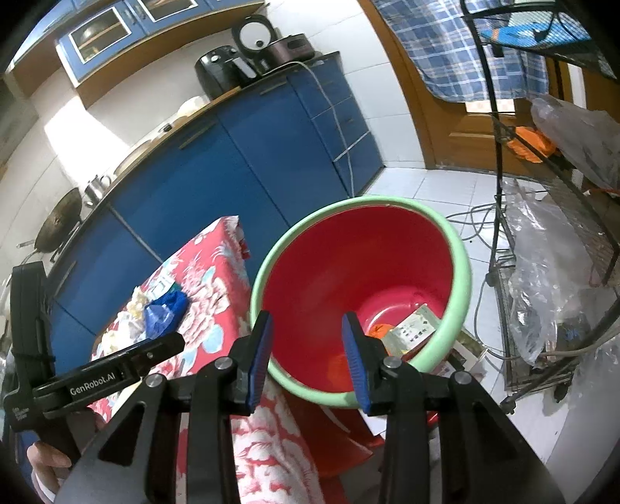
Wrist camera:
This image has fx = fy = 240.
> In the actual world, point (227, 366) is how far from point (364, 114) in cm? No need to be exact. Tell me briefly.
I'd say 143 cm.
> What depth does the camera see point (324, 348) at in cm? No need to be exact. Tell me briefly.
Close to 39 cm.
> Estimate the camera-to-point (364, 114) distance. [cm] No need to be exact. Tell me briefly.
117 cm.
